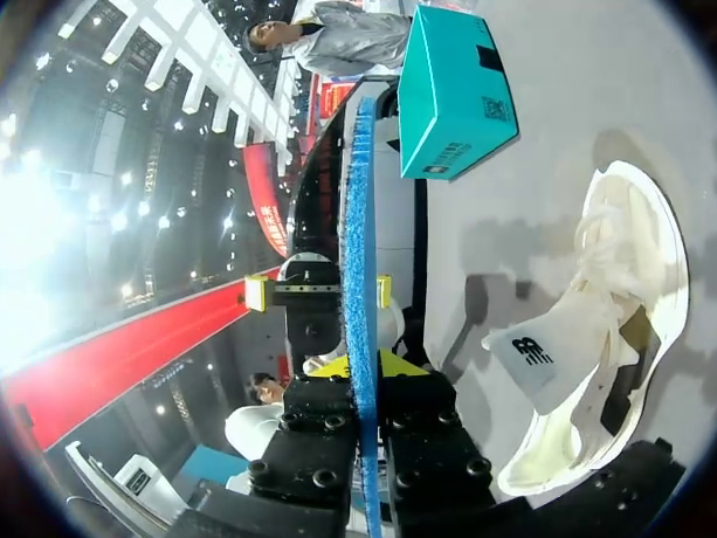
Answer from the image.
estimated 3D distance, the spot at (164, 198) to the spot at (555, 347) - 5.49 metres
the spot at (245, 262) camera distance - 5.43 metres
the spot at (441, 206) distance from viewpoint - 0.73 metres
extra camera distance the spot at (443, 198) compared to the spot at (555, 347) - 0.61 metres
